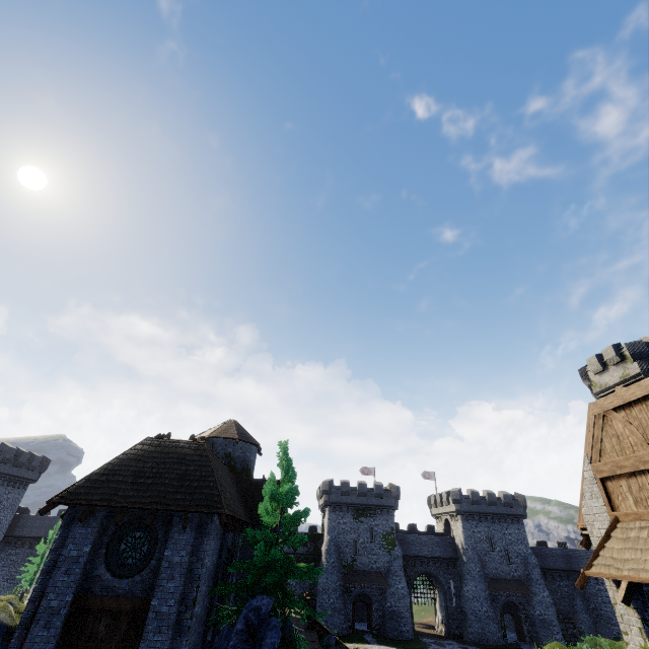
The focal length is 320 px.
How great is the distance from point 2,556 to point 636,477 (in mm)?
67424

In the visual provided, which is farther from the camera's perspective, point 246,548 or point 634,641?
point 246,548

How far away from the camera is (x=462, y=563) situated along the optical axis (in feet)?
152

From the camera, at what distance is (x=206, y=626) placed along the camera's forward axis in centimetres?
1410

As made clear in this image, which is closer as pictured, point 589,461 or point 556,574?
point 589,461

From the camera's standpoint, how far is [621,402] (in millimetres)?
8977

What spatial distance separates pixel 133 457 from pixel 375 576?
41870 mm

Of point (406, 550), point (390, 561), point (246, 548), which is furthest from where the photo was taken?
point (406, 550)

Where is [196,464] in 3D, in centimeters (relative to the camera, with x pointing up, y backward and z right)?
(-671, -1550, -613)

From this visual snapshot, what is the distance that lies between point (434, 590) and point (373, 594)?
42.5ft

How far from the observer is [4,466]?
39.6 meters

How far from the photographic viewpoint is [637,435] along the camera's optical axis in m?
8.52

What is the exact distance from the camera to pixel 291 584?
146ft

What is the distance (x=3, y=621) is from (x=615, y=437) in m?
21.3

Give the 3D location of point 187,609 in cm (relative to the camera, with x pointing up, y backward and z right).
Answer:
(-1063, -1209, -512)

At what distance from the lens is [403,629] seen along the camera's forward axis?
4019 cm

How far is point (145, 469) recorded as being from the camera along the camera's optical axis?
14953 millimetres

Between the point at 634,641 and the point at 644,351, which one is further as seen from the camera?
the point at 644,351

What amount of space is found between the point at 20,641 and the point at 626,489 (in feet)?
65.2

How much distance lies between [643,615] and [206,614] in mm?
15376

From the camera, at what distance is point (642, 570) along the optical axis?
7461mm

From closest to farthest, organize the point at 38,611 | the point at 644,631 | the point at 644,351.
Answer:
the point at 644,631, the point at 38,611, the point at 644,351

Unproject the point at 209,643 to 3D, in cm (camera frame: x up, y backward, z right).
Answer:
(-1265, -1287, -456)
